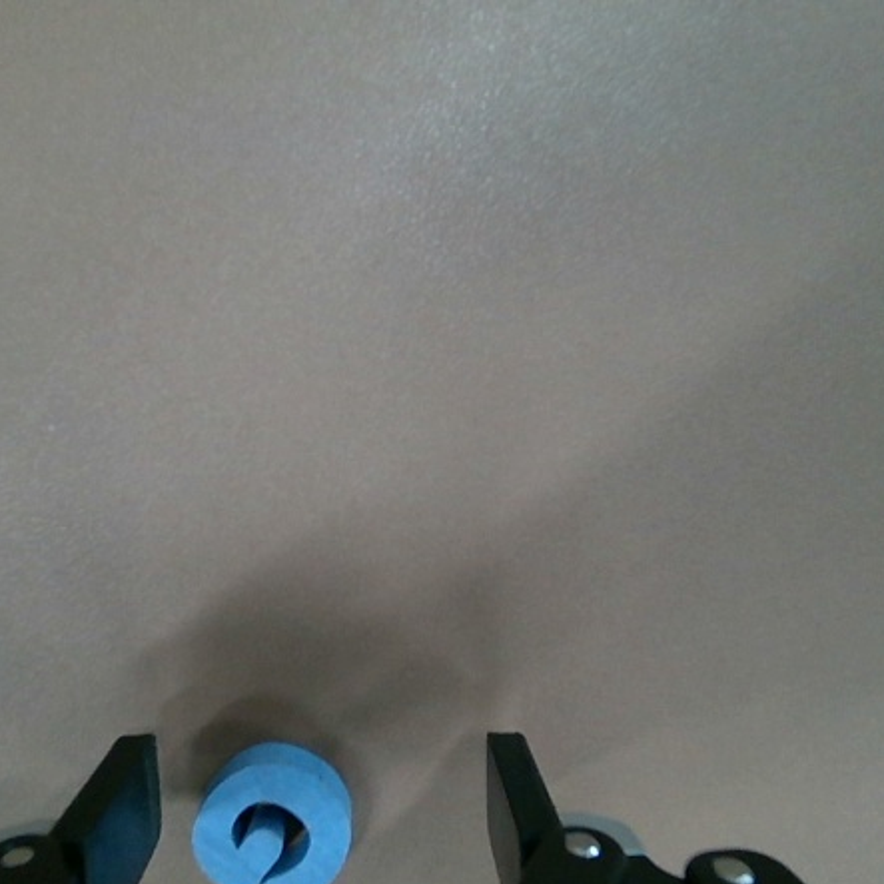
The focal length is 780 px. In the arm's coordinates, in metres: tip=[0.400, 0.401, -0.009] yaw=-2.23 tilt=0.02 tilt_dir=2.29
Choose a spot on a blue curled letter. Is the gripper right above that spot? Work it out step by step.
Blue curled letter: at (272, 827)
Going straight down, the gripper lands at: (320, 763)
Error right in the image ≈ -0.010 m
Error up in the image ≈ -0.009 m
Image right, in the arm's axes = (cos(yaw), sin(yaw)) = (cos(-2.23), sin(-2.23)) = (-0.612, -0.790)
Image up, in the arm's axes = (-sin(yaw), cos(yaw)) = (0.790, -0.612)
Move = error right × image right + error up × image up = -0.010 × (-0.612, -0.790) + (-0.009) × (0.790, -0.612) = (-0.001, 0.013) m
Goal = tip + move = (0.400, 0.401) + (-0.001, 0.013) = (0.399, 0.414) m
Distance to move = √((-0.001)² + 0.013²) = 0.013 m
Lined up (within 0.02 m)? 0.013 < 0.02, so yes
